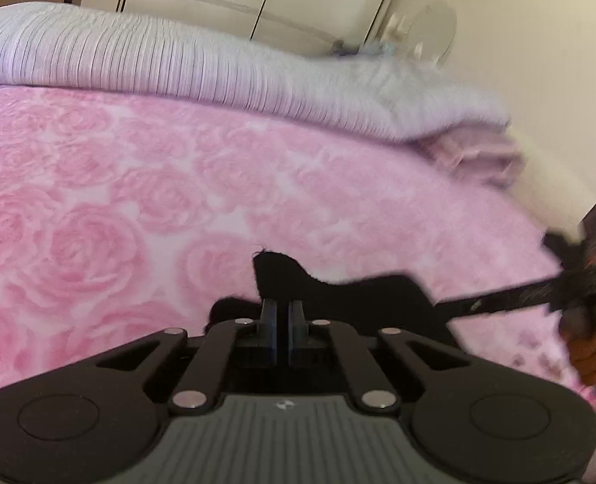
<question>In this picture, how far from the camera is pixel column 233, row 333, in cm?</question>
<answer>Depth: 9.7 centimetres.</answer>
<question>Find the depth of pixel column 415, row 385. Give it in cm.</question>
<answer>Pixel column 415, row 385 sits about 7.0 centimetres away.</answer>
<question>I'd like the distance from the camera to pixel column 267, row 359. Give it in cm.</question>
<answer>It's 10.0 centimetres away.</answer>
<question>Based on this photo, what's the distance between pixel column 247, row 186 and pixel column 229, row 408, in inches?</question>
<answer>About 15.6 inches.</answer>
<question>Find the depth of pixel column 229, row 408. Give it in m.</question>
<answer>Its depth is about 0.058 metres.</answer>
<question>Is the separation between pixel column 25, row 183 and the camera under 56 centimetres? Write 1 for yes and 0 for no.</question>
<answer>1</answer>
